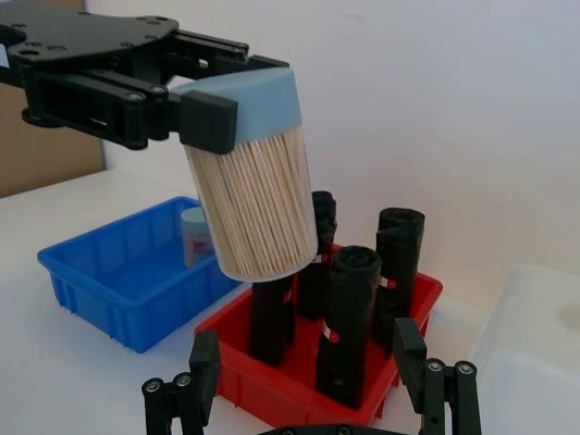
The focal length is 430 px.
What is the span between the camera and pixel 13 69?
5.87 inches

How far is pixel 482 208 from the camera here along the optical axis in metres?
0.532

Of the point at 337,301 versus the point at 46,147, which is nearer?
the point at 337,301

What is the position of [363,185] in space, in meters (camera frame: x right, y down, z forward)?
(0.107, -0.047, 0.620)

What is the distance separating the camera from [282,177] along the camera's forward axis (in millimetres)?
164

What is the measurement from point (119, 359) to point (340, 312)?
25.6 centimetres

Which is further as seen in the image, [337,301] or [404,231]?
[404,231]

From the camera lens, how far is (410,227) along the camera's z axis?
0.422 meters

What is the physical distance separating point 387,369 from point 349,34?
0.414 m

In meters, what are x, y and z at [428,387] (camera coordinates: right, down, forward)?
(0.046, 0.056, 0.142)

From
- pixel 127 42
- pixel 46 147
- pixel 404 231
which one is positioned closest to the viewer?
pixel 127 42

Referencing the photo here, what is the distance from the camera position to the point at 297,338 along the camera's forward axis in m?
0.498

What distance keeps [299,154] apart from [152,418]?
103mm

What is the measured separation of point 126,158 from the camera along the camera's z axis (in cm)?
92.5

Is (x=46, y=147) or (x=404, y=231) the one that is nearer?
(x=404, y=231)

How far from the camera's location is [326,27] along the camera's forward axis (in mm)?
567

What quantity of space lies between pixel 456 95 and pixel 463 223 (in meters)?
0.164

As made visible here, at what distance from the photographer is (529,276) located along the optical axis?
0.450 metres

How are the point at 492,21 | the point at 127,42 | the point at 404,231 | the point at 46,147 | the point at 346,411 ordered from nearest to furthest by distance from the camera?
the point at 127,42, the point at 346,411, the point at 404,231, the point at 492,21, the point at 46,147

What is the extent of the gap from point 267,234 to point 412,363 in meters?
0.071

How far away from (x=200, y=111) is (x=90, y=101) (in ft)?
0.128

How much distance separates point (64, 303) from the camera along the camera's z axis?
523 millimetres

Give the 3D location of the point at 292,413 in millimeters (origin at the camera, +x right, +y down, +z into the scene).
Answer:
(2, 166, 367)
